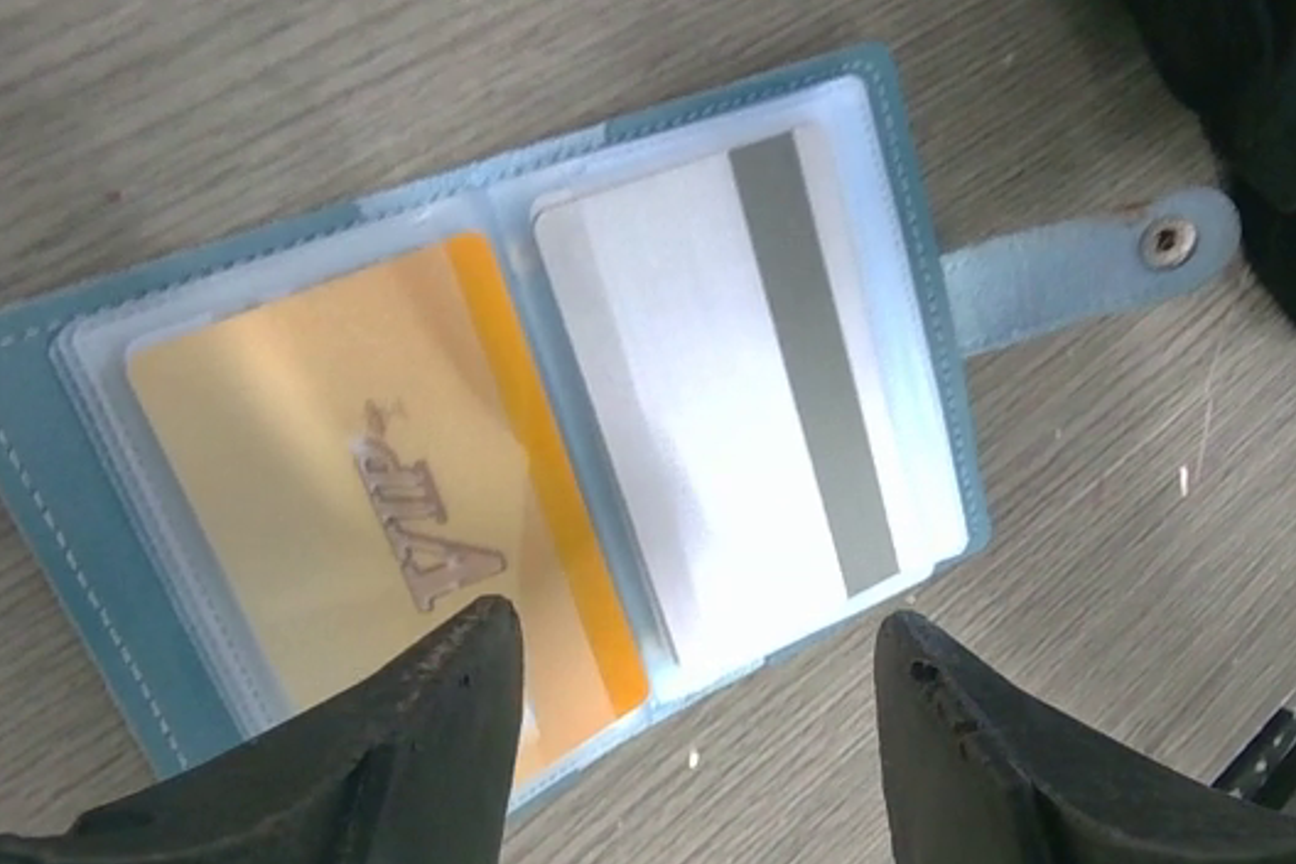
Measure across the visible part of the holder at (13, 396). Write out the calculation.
Real size ≈ 10.0 cm
Opposite edges: (537, 143), (708, 693)
Size in the image = √((708 - 537)² + (693 - 143)²) = 576 px
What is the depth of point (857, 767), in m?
0.23
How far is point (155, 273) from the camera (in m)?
0.14
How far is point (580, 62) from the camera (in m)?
0.17
